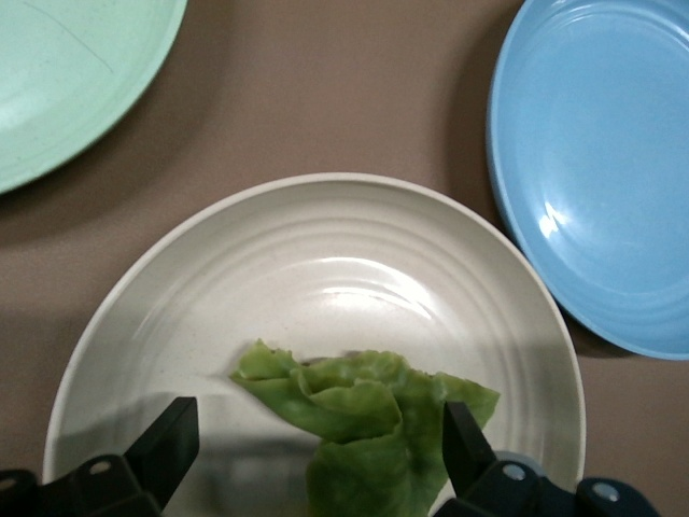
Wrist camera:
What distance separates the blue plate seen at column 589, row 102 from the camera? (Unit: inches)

About 8.3 inches

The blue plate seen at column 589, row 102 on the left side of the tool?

Nope

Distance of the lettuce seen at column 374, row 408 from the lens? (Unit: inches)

About 5.4 inches

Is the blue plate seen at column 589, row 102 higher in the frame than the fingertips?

Yep

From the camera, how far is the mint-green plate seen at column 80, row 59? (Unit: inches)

About 6.0 inches

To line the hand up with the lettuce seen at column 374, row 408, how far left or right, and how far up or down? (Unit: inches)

Right: 0.7 inches, up: 0.6 inches

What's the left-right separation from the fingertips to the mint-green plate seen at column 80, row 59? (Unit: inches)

Left: 3.4 inches

